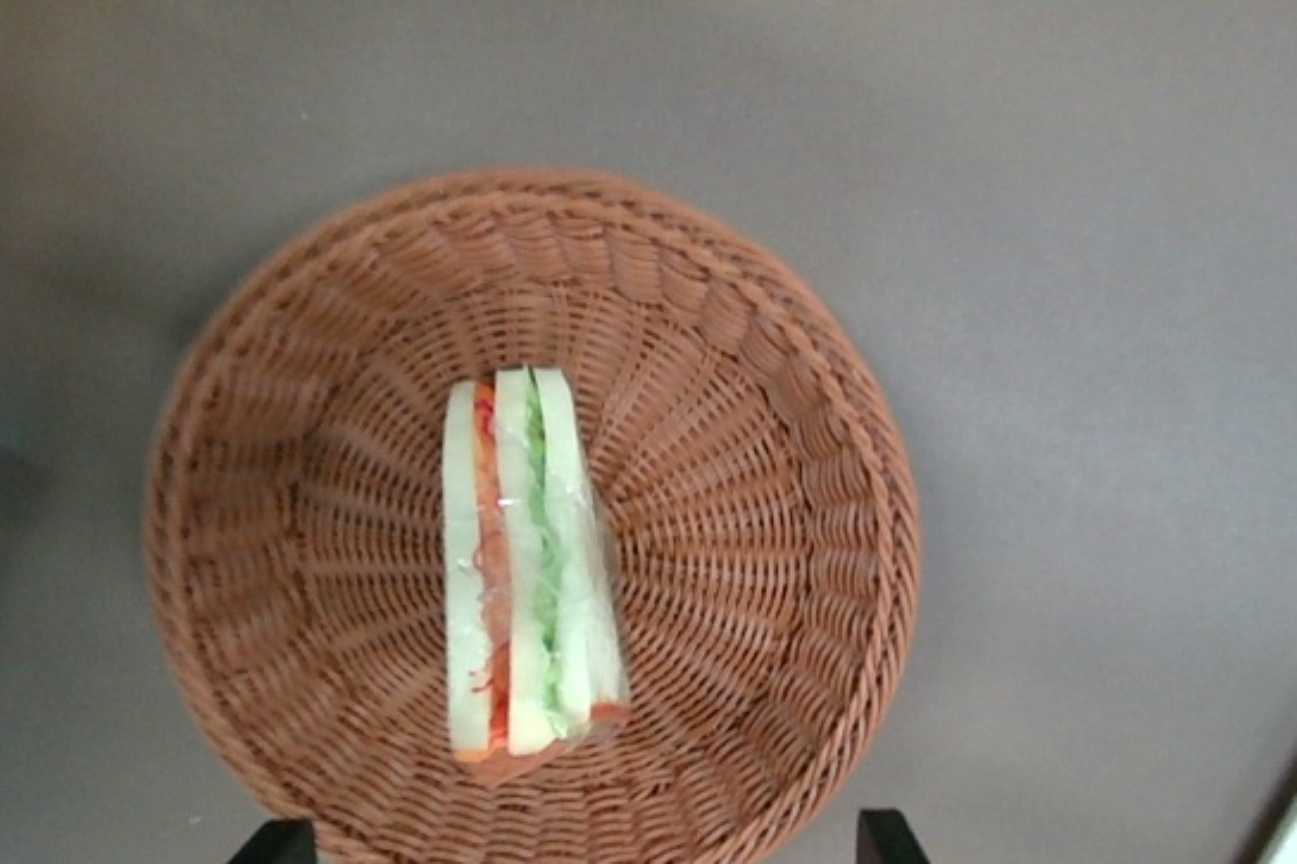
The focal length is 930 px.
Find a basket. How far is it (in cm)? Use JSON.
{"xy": [741, 712], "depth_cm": 40.2}
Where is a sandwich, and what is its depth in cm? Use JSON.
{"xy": [529, 565], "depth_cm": 31.2}
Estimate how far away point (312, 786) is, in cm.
37.5
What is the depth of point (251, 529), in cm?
37.1
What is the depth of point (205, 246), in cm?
37.5
